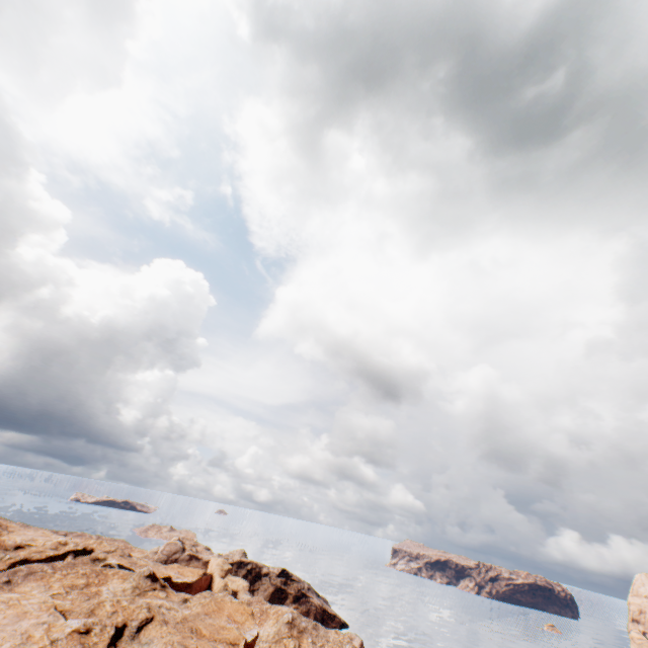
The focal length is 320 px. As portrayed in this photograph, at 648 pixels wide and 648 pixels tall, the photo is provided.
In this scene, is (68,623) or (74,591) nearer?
(68,623)

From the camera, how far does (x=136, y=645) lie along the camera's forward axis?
116ft

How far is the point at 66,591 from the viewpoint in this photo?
1785 inches

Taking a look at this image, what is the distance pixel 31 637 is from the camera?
31.6 m

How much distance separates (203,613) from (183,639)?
12672 millimetres

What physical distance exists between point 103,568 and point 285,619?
3305 centimetres

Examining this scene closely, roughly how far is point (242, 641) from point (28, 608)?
24402 mm

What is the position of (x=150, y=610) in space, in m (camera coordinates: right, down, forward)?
(-21.59, 35.56, 40.28)

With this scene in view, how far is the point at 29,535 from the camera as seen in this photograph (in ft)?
221

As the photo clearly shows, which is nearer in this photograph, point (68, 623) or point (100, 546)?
point (68, 623)

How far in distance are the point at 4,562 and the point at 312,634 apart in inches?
2115

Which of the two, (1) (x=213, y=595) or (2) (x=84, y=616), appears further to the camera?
(1) (x=213, y=595)

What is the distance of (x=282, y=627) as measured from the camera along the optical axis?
58.7 meters

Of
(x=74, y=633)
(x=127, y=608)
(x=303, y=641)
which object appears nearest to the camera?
(x=74, y=633)

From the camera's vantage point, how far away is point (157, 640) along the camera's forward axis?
3578 centimetres

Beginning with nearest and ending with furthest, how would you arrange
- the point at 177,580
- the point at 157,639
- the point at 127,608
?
the point at 157,639 → the point at 127,608 → the point at 177,580

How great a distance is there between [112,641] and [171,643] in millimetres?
6201

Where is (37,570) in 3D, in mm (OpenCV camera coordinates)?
(-41630, 35883, 47156)

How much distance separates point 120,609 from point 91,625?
4538 mm

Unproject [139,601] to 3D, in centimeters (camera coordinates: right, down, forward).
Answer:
(-2354, 3541, 4128)

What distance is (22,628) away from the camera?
1282 inches

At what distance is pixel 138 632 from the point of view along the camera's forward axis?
3672 cm

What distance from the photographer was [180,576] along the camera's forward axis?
69125mm
